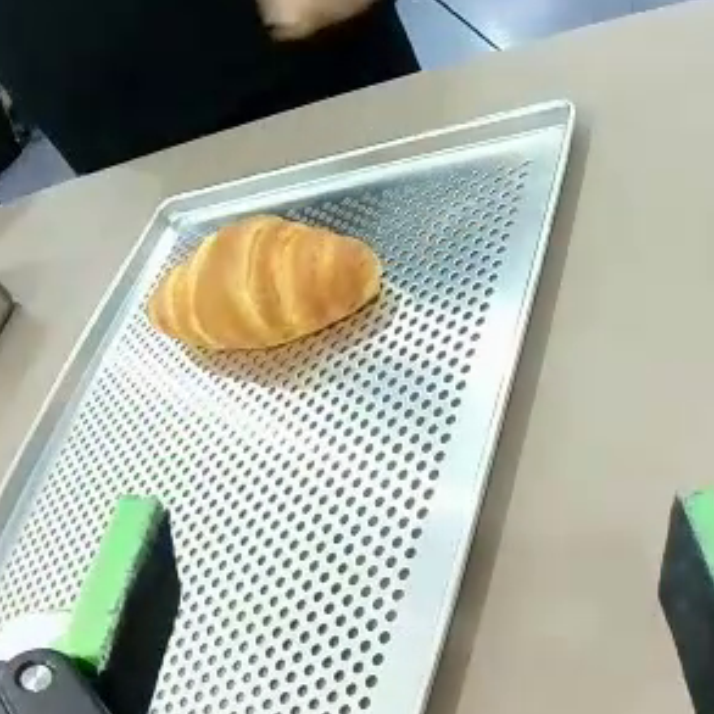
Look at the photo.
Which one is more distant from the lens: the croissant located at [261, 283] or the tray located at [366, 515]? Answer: The croissant.
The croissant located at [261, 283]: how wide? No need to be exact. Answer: 66 mm.
